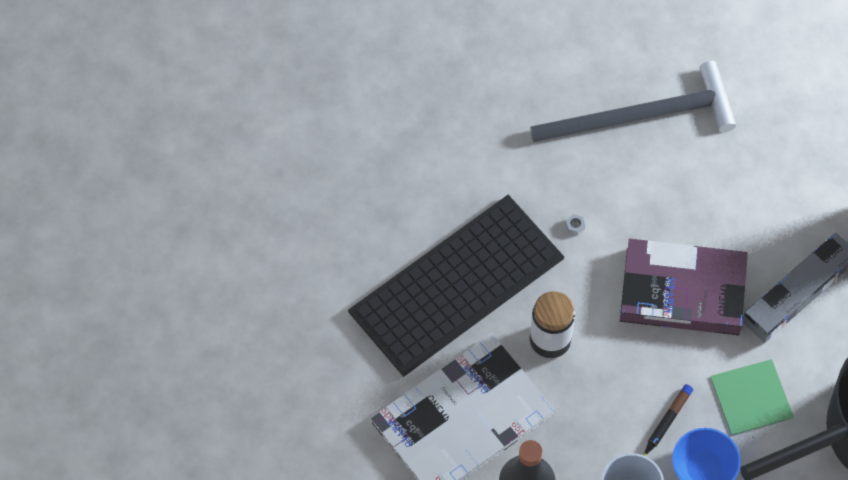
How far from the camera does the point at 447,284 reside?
369.0 centimetres

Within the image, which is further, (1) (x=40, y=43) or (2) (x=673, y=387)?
(1) (x=40, y=43)

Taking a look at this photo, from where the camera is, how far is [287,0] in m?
3.91

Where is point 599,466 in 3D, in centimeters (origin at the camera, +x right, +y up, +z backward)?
(24.9, -32.1, -359.0)

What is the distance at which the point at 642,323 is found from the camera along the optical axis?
368.0 centimetres

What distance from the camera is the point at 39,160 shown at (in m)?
3.79

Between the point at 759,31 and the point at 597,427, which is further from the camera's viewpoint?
the point at 759,31

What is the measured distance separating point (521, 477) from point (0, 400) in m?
0.80

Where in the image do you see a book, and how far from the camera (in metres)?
[684,287], 3.673 metres

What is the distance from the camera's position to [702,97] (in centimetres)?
381.4

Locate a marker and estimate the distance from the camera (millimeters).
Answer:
[668,418], 3605 millimeters

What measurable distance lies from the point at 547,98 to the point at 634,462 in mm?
623

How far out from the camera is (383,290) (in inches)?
145.12

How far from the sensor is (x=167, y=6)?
12.819ft

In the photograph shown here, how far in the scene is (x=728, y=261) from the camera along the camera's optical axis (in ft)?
12.11

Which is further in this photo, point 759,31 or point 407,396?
point 759,31

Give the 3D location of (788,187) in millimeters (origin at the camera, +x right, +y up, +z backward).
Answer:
(544, 78, -3778)

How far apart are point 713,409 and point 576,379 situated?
0.658ft

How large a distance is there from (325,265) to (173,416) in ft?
1.05
